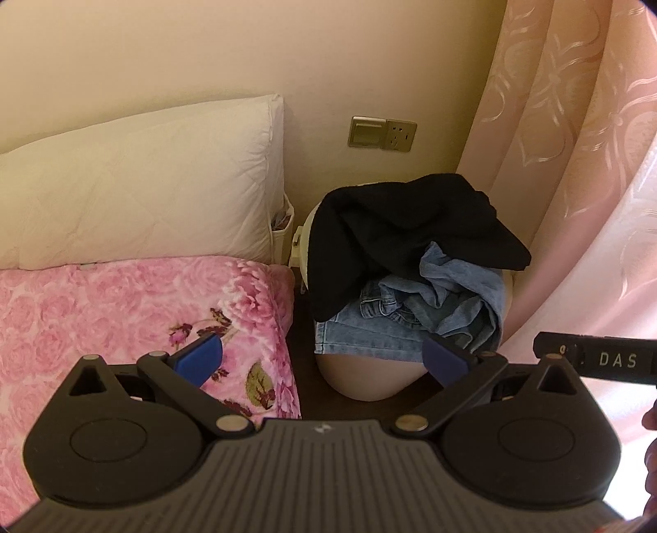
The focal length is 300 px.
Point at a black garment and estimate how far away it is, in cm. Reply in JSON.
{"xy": [375, 230], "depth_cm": 44.5}
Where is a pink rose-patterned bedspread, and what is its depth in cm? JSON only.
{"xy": [122, 311], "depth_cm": 48.1}
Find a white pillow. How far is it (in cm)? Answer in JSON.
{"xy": [185, 180], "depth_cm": 49.4}
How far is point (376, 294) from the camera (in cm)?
47.8
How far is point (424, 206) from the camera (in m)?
0.43
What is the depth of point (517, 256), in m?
0.43
